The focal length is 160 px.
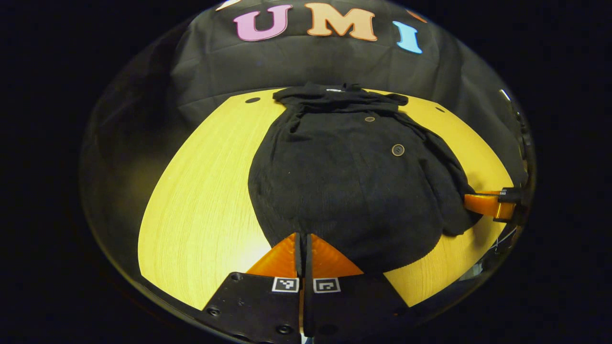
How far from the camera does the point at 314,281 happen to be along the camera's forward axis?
0.212 feet

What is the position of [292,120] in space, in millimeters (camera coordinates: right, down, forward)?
(-27, -119, 279)

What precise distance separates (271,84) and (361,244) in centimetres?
82.6

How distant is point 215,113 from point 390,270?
56.8cm

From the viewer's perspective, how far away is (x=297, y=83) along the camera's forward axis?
64.7cm

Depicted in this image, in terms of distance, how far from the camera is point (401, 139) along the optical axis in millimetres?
228

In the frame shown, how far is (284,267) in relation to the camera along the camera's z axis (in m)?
0.084

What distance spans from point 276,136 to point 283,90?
206 mm

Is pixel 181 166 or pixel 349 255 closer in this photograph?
pixel 349 255

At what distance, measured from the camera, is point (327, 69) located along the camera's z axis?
582mm

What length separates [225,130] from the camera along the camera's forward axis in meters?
0.297

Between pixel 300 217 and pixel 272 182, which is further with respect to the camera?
pixel 272 182

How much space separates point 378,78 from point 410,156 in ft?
2.176

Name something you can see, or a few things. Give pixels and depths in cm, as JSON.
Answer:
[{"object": "black cloth wall", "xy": [311, 62], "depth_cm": 55.3}, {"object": "round wooden table", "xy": [201, 191], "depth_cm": 18.4}, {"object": "black ribbed cardigan", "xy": [344, 177], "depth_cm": 19.0}, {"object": "collar", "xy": [330, 95], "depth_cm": 30.0}]

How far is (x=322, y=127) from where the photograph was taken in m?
0.266

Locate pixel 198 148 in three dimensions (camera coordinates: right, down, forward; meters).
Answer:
(-0.225, -0.059, 0.255)

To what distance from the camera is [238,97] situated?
47.8 cm

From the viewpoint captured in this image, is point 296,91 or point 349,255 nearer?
point 349,255
